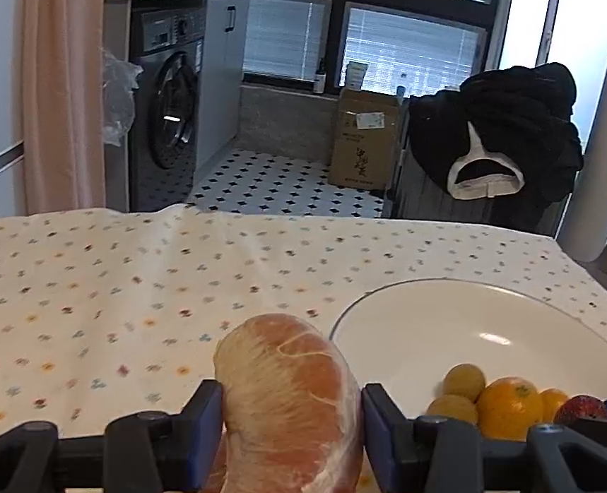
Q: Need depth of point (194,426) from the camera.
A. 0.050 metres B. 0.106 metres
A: B
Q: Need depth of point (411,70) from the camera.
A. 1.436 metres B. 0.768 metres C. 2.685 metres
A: C
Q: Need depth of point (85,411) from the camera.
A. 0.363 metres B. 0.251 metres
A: B
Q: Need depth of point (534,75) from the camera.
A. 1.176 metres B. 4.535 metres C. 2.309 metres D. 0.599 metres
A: A
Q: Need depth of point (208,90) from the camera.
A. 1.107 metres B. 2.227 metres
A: B
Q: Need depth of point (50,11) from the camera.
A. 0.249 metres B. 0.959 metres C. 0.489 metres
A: B
